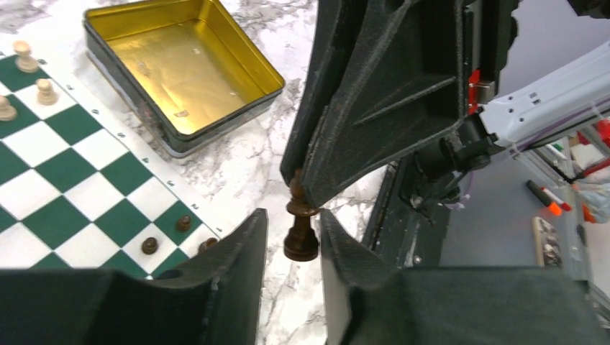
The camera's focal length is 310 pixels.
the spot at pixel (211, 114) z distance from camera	402 mm
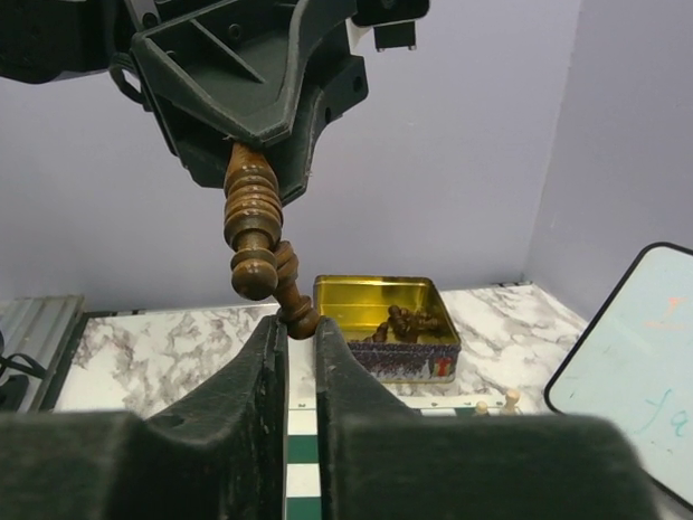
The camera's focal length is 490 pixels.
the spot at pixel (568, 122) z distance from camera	761 mm
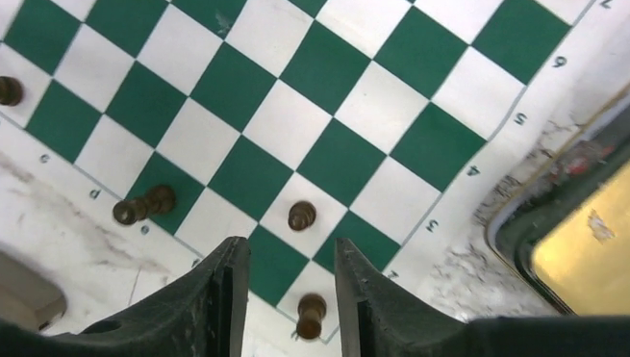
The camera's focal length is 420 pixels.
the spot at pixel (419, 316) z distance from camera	77 mm
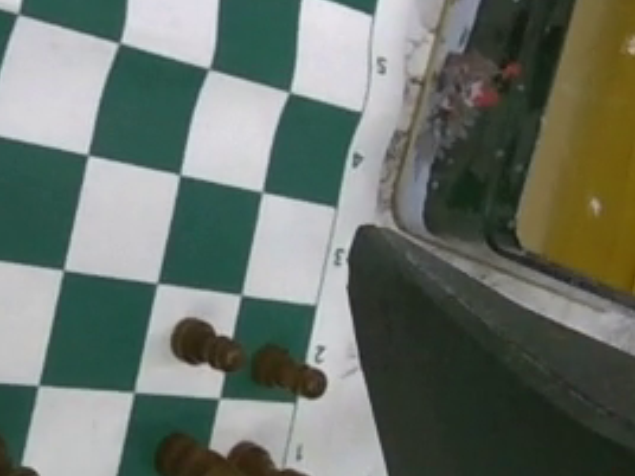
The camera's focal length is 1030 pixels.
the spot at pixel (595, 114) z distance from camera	495 mm
